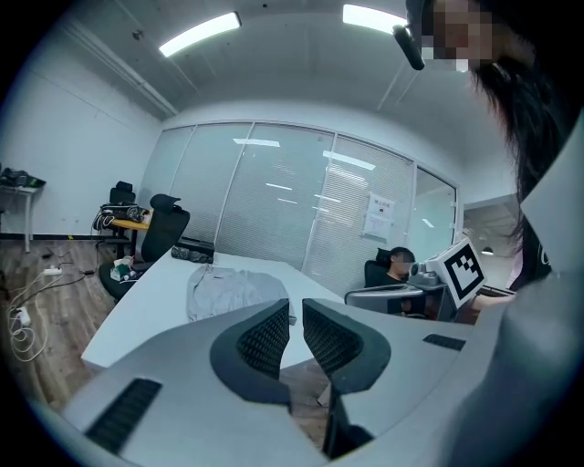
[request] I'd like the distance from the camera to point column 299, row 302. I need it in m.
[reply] 0.61
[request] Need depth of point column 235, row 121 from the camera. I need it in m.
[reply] 1.55
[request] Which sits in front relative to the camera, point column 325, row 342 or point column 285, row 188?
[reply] point column 325, row 342
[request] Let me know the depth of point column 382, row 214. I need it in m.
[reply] 1.37
